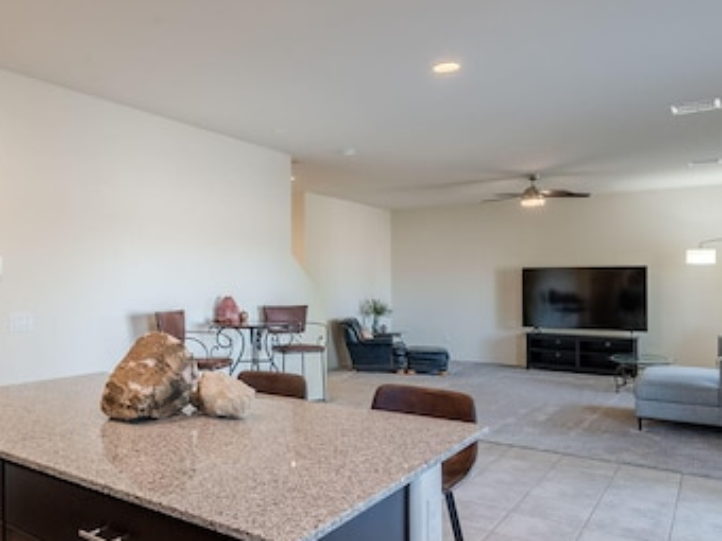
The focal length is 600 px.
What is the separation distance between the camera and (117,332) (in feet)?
13.9

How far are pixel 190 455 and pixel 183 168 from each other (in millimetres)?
3836

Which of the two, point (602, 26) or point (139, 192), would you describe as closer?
point (602, 26)

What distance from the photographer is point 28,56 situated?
3329 millimetres

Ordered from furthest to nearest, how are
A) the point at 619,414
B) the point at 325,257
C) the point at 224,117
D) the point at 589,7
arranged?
the point at 325,257
the point at 619,414
the point at 224,117
the point at 589,7

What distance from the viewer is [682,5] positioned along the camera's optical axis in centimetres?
331

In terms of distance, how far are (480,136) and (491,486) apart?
3.09 m

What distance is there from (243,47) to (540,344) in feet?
25.6

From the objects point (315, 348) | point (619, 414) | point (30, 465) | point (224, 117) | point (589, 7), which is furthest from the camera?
point (619, 414)

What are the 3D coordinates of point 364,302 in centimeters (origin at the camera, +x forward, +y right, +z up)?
(1051, -3, -54)

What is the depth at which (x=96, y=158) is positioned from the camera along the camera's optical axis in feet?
13.6

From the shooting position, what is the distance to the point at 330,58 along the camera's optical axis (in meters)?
3.70

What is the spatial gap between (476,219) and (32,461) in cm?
994

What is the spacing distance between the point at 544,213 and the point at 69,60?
27.7 feet

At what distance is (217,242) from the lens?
530 centimetres

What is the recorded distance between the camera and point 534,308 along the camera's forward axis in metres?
10.2

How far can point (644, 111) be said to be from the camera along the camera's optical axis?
523 centimetres

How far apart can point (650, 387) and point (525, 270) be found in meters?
4.43

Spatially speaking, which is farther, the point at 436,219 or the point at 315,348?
the point at 436,219

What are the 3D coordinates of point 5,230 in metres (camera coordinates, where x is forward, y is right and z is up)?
(3.49, -2.26, 0.26)

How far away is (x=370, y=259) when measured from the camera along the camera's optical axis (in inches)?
425

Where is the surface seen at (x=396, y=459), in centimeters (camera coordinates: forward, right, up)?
(161, 8, -49)

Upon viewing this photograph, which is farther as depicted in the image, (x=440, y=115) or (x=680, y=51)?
(x=440, y=115)
